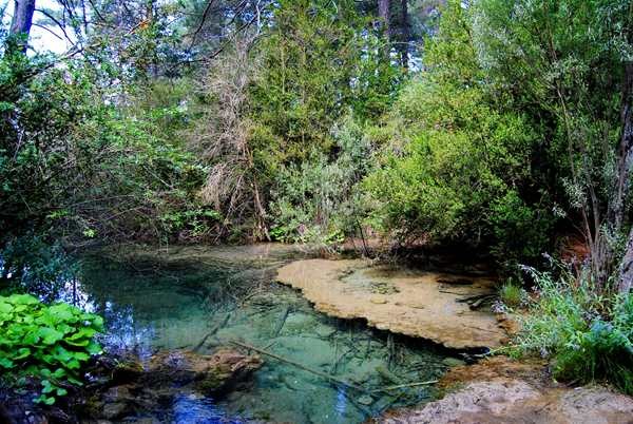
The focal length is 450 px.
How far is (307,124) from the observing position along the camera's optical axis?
38.1ft

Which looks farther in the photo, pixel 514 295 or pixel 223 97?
pixel 223 97

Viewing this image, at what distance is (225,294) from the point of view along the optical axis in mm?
7418

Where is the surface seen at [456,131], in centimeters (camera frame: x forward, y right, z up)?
(729, 228, 132)

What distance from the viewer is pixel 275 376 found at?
4.46 meters

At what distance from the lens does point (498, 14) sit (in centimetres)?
508

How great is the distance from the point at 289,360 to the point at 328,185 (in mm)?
5422

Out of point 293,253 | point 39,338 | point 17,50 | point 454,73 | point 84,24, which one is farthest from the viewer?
point 293,253

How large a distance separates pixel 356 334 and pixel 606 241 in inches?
113

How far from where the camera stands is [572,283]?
4430 mm

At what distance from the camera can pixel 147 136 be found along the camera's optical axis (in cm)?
534

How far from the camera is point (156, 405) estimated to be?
3.78 metres

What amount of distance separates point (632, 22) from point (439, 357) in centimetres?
370

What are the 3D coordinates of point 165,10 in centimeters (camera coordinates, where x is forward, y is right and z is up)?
(536, -182, 243)

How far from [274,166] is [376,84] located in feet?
12.8

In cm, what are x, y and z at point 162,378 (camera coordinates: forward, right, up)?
(427, -147, -159)

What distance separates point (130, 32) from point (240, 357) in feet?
12.7

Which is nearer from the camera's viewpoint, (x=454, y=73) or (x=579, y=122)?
(x=579, y=122)

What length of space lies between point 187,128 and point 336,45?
15.3ft

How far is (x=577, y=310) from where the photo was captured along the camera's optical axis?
374 cm

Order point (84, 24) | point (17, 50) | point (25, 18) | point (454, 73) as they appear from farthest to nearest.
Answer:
point (454, 73) → point (25, 18) → point (84, 24) → point (17, 50)

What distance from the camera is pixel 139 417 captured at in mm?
3584

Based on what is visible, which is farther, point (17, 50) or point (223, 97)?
point (223, 97)
